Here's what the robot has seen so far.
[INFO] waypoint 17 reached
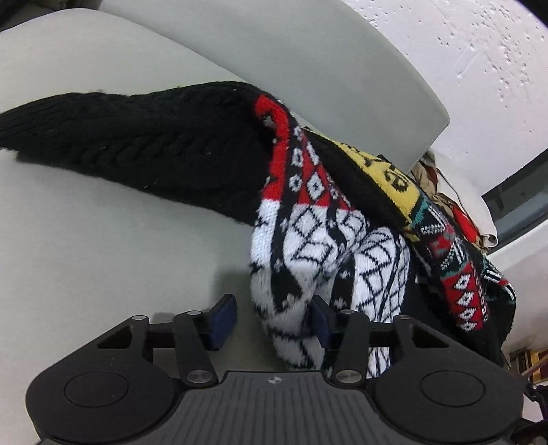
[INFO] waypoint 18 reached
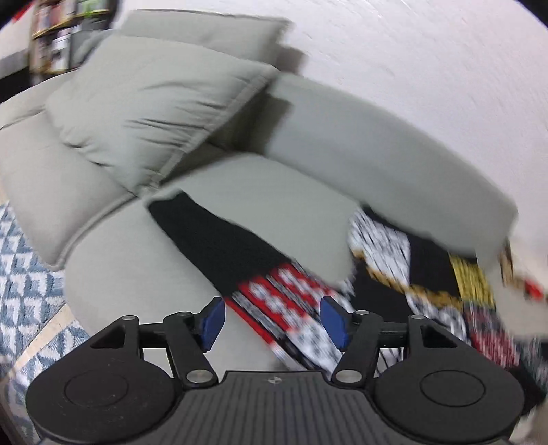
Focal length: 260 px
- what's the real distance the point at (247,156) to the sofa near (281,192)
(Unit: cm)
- 18.0 centimeters.
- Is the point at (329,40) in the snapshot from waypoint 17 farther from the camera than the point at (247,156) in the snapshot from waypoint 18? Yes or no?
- No.
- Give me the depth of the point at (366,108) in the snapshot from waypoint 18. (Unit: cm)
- 60.2 centimeters.
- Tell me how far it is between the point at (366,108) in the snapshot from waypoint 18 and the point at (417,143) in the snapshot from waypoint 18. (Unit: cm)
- 16.6 centimeters.
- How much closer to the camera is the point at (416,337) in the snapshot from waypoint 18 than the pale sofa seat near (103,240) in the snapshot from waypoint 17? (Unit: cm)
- 5.4 centimeters.
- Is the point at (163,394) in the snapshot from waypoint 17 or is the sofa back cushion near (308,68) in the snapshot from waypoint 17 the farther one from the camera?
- The sofa back cushion near (308,68) in the snapshot from waypoint 17.
